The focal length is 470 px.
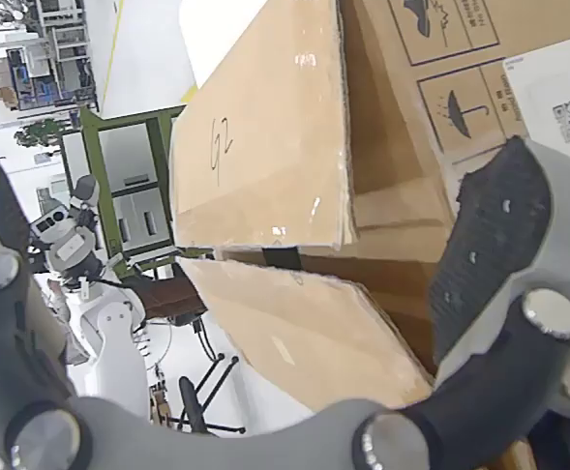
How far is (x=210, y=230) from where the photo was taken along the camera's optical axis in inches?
11.22

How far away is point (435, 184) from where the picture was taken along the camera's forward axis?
161mm

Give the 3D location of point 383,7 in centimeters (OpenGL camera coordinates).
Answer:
(3.5, 8.0, -15.5)

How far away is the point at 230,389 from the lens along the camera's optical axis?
375.7 centimetres

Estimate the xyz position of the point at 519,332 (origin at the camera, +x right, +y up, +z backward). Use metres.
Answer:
(0.034, -0.014, -0.074)

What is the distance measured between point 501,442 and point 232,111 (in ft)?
0.668

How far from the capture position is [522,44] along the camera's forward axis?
0.182 metres

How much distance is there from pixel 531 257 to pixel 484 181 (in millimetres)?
24

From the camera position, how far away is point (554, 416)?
0.261 feet

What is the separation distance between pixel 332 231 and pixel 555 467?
0.305 ft

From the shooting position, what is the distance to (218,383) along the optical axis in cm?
369.1

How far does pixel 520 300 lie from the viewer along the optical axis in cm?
7.8

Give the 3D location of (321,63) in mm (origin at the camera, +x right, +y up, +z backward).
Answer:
(13, 62, -162)

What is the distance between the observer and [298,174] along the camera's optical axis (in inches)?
7.12

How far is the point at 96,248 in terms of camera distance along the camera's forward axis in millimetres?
693

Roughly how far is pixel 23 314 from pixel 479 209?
8.7 centimetres

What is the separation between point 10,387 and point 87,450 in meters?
0.018
